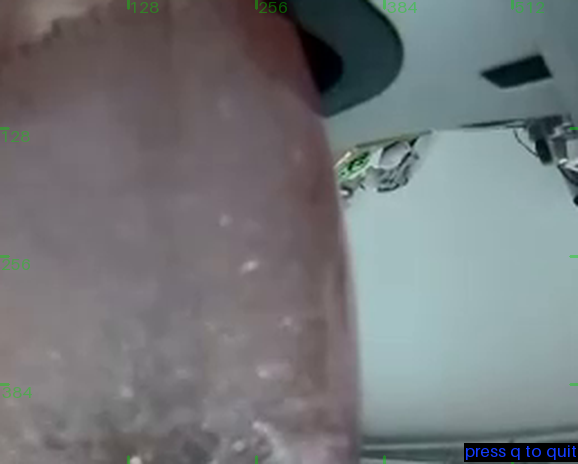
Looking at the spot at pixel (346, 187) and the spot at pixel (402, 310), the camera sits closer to the spot at pixel (346, 187).
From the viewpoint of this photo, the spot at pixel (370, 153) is 1.8 m away.
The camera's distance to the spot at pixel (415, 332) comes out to 2.7 m.
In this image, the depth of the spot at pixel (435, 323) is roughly 2.6 m.
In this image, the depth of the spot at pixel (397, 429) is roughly 2.9 m.
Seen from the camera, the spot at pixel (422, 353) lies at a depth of 2.7 m.
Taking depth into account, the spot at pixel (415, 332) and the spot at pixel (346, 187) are 1.3 m apart.
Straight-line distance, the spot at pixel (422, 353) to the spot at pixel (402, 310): 0.4 m.
